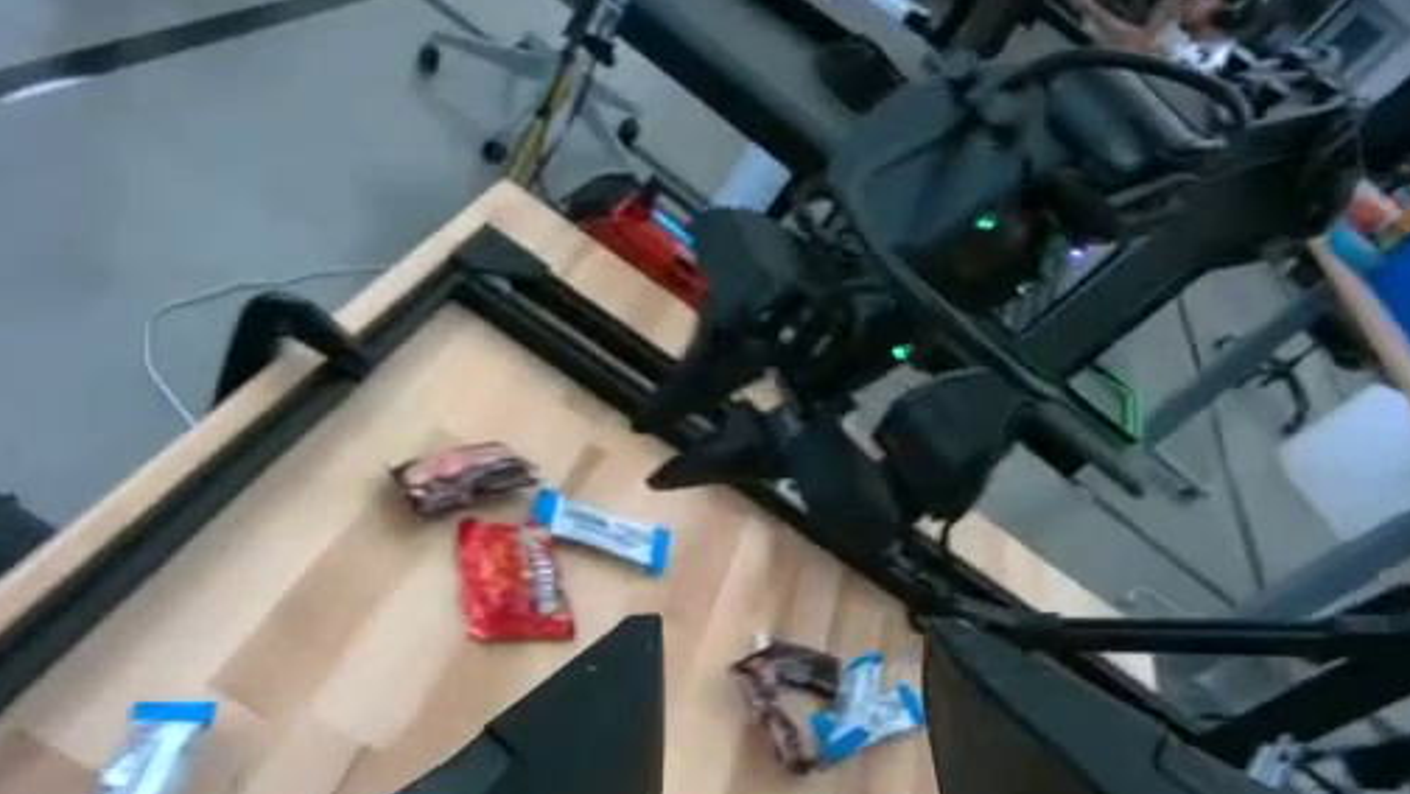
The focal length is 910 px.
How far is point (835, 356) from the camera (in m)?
0.394
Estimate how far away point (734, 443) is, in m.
0.423
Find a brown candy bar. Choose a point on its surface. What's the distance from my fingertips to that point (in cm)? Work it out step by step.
Where the fingertips would meet: pixel (799, 657), depth ~ 11.0 cm
Brown candy bar: pixel (457, 476), depth ~ 53.8 cm
Forward = object depth - fingertip depth = 53.8 - 11.0 = 42.8 cm
Right of the fingertips ~ -16.3 cm
Down from the fingertips ~ -3.2 cm
Total distance = sqrt(forward**2 + right**2 + down**2) = sqrt(42.8**2 + (-16.3)**2 + (-3.2)**2) = 45.9 cm
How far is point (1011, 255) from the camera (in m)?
0.360
